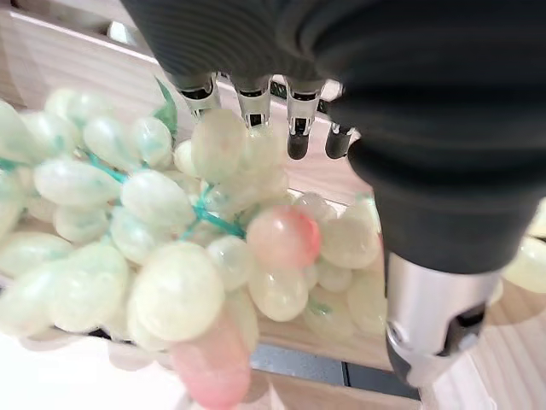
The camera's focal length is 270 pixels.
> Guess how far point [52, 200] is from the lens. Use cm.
9.7 cm.
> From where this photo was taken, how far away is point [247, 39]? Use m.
0.062 m.
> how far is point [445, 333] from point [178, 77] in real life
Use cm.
10.8 cm.
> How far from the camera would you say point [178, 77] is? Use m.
0.089 m.
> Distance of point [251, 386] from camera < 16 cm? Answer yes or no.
Yes.
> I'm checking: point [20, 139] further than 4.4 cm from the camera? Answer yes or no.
Yes.
